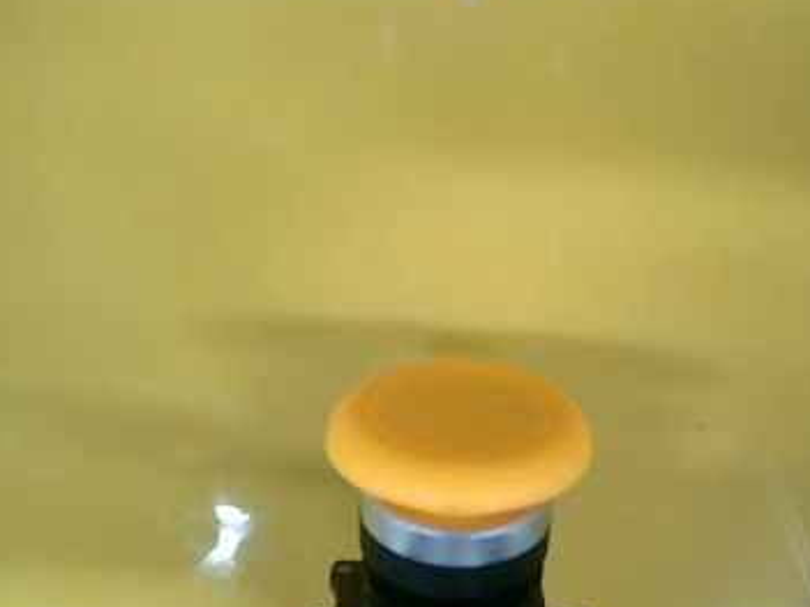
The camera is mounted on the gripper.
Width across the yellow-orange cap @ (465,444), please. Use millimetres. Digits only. 36
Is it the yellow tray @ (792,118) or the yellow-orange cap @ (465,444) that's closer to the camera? yellow-orange cap
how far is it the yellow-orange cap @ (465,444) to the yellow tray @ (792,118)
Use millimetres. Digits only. 76
